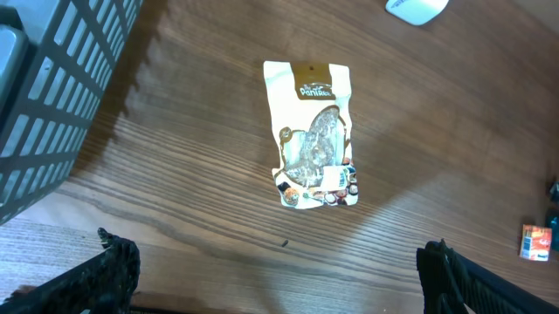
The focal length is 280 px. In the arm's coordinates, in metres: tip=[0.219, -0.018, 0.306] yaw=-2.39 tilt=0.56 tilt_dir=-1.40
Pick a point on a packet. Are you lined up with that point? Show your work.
Packet: pixel (307, 86)
Where the gripper would land: (205, 181)
Gap right in the picture ≈ 0.147 m
Gap up in the picture ≈ 0.142 m
Picture right, in the arm's axes = (cos(yaw), sin(yaw)) = (cos(-2.39), sin(-2.39)) = (-0.731, -0.683)
Picture up, in the arm's axes = (-sin(yaw), cos(yaw)) = (0.683, -0.731)
Move = gap right × picture right + gap up × picture up = 0.147 × (-0.731, -0.683) + 0.142 × (0.683, -0.731) = (-0.010, -0.204) m
New position = tip + move = (0.219, -0.018) + (-0.010, -0.204) = (0.209, -0.222) m
Distance to move = √((-0.010)² + (-0.204)²) = 0.204 m
Lined up (within 0.02 m)? 0.204 ≥ 0.02, so no
